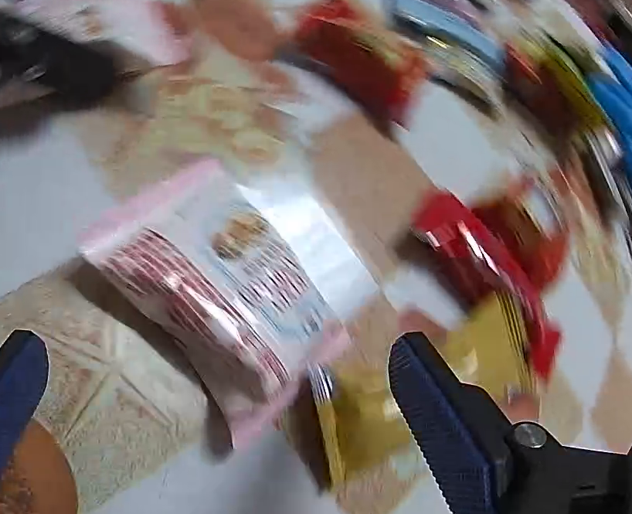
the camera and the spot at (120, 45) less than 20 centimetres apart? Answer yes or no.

Yes.

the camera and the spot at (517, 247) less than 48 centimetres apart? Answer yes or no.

Yes.

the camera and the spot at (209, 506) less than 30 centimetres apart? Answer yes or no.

Yes.

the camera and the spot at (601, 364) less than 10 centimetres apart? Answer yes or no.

No.

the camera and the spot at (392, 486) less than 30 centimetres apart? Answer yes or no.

Yes.

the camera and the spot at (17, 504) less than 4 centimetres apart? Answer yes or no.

No.

